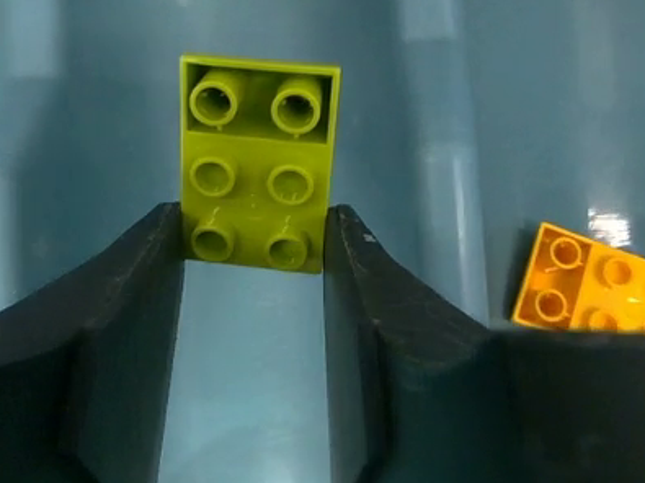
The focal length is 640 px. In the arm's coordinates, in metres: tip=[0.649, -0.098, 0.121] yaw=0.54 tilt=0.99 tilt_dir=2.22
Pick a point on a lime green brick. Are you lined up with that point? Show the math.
Lime green brick: at (257, 119)
Where the gripper would land if lowered straight down: (247, 220)
Offset right in the picture: about 0.006 m
Offset up in the picture: about 0.021 m
Picture right, in the arm's axes = (cos(yaw), sin(yaw)) = (cos(0.54), sin(0.54)) = (0.858, 0.514)
Picture up, in the arm's axes = (-sin(yaw), cos(yaw)) = (-0.514, 0.858)
Move = offset right * picture right + offset up * picture up = 0.006 * (0.858, 0.514) + 0.021 * (-0.514, 0.858) = (-0.006, 0.021) m
New position = tip + move = (0.649, -0.098) + (-0.006, 0.021) = (0.643, -0.077) m
Length of the move = sqrt((-0.006)^2 + 0.021^2) = 0.022 m
Lined up (within 0.02 m)? 0.022 >= 0.02, so no
